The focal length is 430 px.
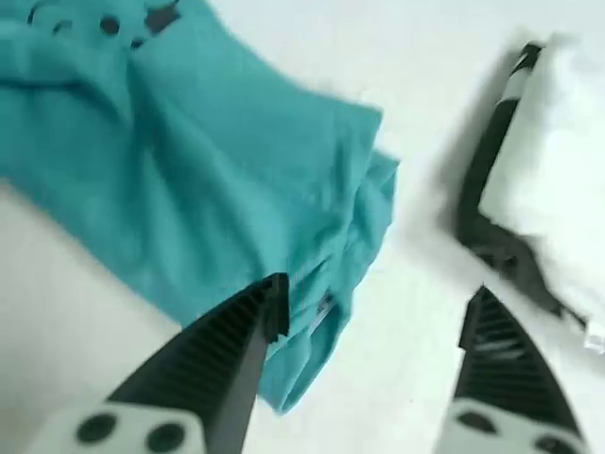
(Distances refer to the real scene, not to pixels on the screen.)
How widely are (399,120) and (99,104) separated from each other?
0.536ft

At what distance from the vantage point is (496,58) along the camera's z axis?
0.268 m

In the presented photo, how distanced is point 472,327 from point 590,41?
0.275 metres

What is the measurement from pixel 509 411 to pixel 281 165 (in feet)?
0.586

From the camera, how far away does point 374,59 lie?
0.251 m

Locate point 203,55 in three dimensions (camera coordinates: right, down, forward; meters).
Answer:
(-0.057, -0.092, 0.230)

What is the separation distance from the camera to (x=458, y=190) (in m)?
0.258

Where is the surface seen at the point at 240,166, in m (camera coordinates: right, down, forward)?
(-0.037, -0.032, 0.228)

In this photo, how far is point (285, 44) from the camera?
0.240 m

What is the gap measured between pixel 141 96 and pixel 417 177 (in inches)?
6.24

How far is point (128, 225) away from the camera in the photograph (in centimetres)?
21.8

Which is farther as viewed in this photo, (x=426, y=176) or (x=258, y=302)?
(x=426, y=176)

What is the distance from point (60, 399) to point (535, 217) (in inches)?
9.82

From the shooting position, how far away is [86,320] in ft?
0.696

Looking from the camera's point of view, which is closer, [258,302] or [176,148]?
[258,302]

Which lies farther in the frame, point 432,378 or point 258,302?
point 432,378

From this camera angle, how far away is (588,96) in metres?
0.241

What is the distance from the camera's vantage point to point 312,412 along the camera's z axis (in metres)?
0.231

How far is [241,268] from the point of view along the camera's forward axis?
22.3 cm

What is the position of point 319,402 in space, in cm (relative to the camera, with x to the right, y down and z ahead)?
(0.5, 9.5, 23.2)

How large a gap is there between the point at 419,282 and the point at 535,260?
6.2 centimetres
